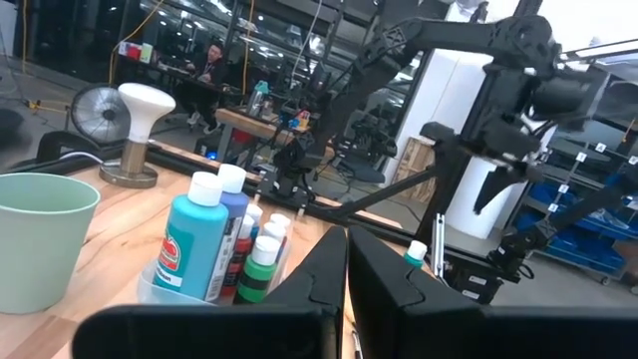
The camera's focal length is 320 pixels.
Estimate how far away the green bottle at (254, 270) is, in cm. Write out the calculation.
Physical span ~ 3.2 cm
Edge pixels: (244, 267), (272, 277)
Span in pixels = sqrt((272 - 244)**2 + (277 - 267)**2) = 30 px
Depth = focal length * physical span / span in pixels = 320 * 3.2 / 30 = 34.1 cm
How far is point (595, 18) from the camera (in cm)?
286.7
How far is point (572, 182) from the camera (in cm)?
363.4
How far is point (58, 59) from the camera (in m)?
3.593
